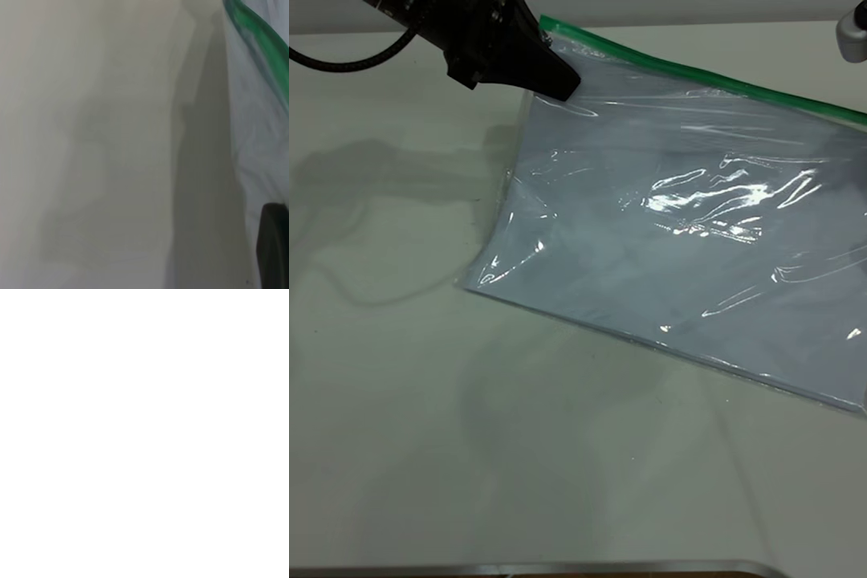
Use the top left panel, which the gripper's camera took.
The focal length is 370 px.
<question>The point at [53, 145]: less than 20 cm from camera? Reply YES or NO.</question>
<answer>NO.</answer>
<question>Distance, the point at [53, 145] to the point at [9, 58] (centimetres)? Reply in plain English.</question>
<answer>About 8.3 cm apart.</answer>
<question>is the point at [96, 15] nearer to camera compared to the point at [33, 107]
Reply YES or NO.</question>
<answer>NO.</answer>
<question>How far is the point at [9, 58] from me, looking through this camera (centimetres)? Reply in plain English.</question>
<answer>Roughly 28.2 cm from the viewpoint.</answer>
<question>So how far is the point at [33, 107] from the point at [17, 14] (centimetres)? Reply in plain English.</question>
<answer>9.2 cm or so.</answer>
<question>the depth at the point at [73, 74] (centimetres)? Reply in plain English.</question>
<answer>27.9 cm from the camera.</answer>
<question>Measure the straight-line distance from the point at [73, 74] to the point at [21, 11]. Measure in centimetres. Reply in plain English.</question>
<answer>Approximately 7.8 cm.</answer>
<question>Depth reading at the point at [17, 14] (centimetres)? Reply in plain English.</question>
<answer>Depth: 30.4 cm.</answer>
